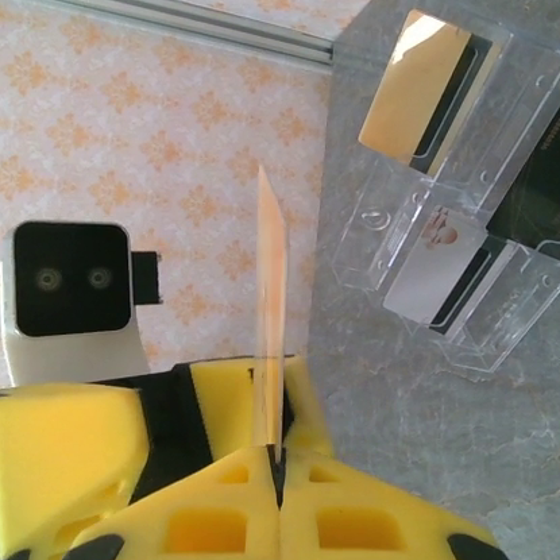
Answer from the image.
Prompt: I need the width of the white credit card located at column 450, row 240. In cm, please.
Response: 3.6 cm wide.

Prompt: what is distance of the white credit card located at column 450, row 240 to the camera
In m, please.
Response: It's about 0.338 m away.

